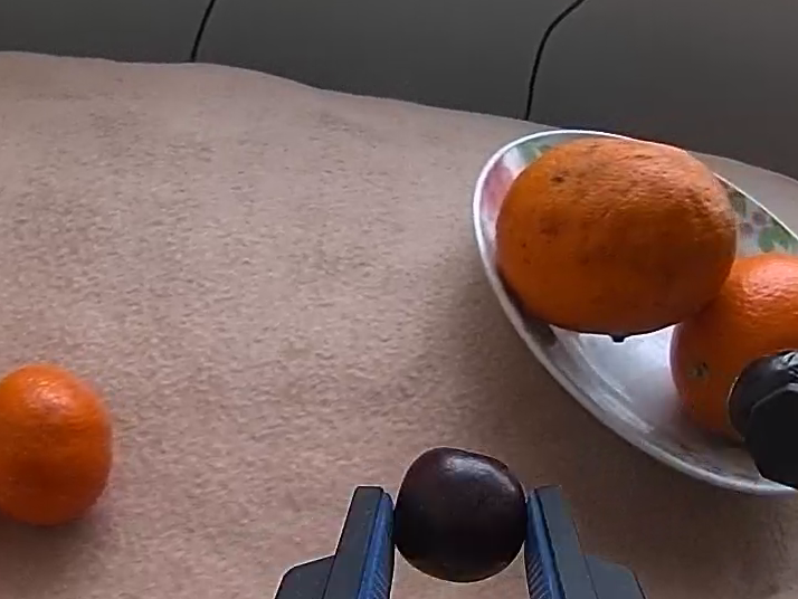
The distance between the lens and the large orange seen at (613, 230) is 17.2 centimeters.
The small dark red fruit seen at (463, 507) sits 11.4 centimeters from the camera.
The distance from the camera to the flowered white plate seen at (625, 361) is 24.3 centimeters.
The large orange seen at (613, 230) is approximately 6.8 centimeters in width.
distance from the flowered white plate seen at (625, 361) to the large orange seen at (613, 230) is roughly 8.2 centimeters
